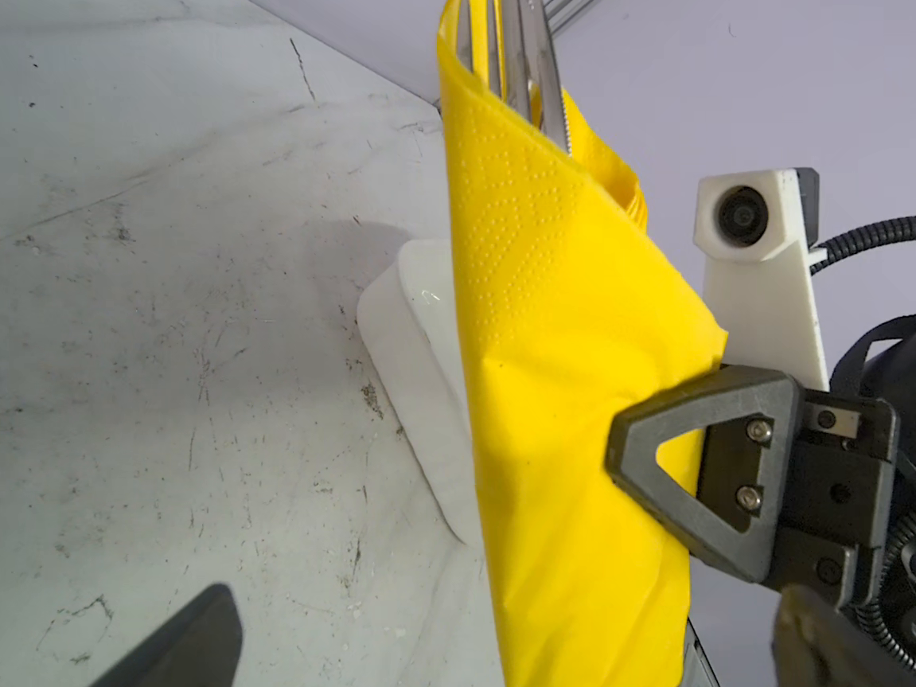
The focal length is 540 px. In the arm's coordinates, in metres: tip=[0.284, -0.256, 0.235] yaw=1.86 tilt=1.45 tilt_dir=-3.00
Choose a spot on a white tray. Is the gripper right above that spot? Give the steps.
White tray: at (417, 337)
Spot straight below the gripper: below the picture
Gap right in the picture ≈ 0.079 m
Gap up in the picture ≈ 0.257 m
Picture right, in the arm's axes = (cos(yaw), sin(yaw)) = (cos(1.86), sin(1.86)) = (-0.285, 0.958)
Picture up, in the arm's axes = (-sin(yaw), cos(yaw)) = (-0.958, -0.285)
Move = gap right * picture right + gap up * picture up = 0.079 * (-0.285, 0.958) + 0.257 * (-0.958, -0.285) = (-0.269, 0.002) m
Target = tip + move = (0.284, -0.256) + (-0.269, 0.002) = (0.015, -0.254) m
Distance to move = sqrt((-0.269)^2 + 0.002^2) = 0.269 m
Lined up (within 0.02 m)? 0.269 >= 0.02, so no
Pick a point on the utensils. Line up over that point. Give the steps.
Utensils: at (520, 53)
Spot straight below the gripper: below the picture
Gap right in the picture ≈ -0.051 m
Gap up in the picture ≈ 0.080 m
Picture right, in the arm's axes = (cos(yaw), sin(yaw)) = (cos(1.86), sin(1.86)) = (-0.285, 0.958)
Picture up, in the arm's axes = (-sin(yaw), cos(yaw)) = (-0.958, -0.285)
Move = gap right * picture right + gap up * picture up = -0.051 * (-0.285, 0.958) + 0.080 * (-0.958, -0.285) = (-0.062, -0.072) m
Target = tip + move = (0.284, -0.256) + (-0.062, -0.072) = (0.222, -0.328) m
Distance to move = sqrt((-0.062)^2 + (-0.072)^2) = 0.095 m
Lined up before the move (within 0.02 m)? 0.095 >= 0.02, so no
